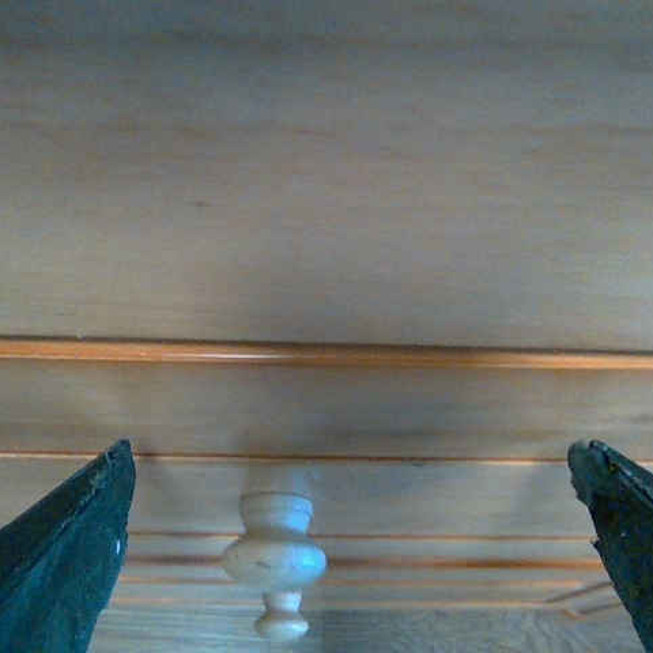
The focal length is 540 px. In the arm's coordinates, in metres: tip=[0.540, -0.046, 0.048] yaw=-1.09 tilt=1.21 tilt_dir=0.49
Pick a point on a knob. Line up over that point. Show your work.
Knob: pixel (275, 557)
Spot straight below the gripper: (347, 454)
Offset right in the picture ≈ -0.015 m
Offset up in the picture ≈ -0.009 m
Picture right, in the arm's axes = (cos(yaw), sin(yaw)) = (cos(-1.09), sin(-1.09)) = (0.462, -0.887)
Picture up, in the arm's axes = (-sin(yaw), cos(yaw)) = (0.887, 0.462)
Move = offset right · picture right + offset up · picture up = -0.015 · (0.462, -0.887) + (-0.009) · (0.887, 0.462) = (-0.015, 0.009) m
Goal = tip + move = (0.540, -0.046) + (-0.015, 0.009) = (0.525, -0.037) m
Distance to move = √((-0.015)² + 0.009²) = 0.017 m
Lined up before the move (within 0.02 m)? 0.017 < 0.02, so yes
